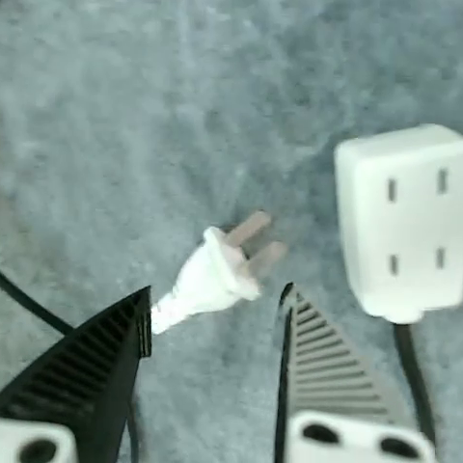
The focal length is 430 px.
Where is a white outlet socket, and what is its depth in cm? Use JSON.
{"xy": [405, 220], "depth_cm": 11.0}
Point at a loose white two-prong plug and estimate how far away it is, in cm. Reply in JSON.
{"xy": [229, 270], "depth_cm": 12.7}
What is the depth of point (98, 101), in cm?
12.8
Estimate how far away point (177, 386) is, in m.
0.164
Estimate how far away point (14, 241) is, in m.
0.150
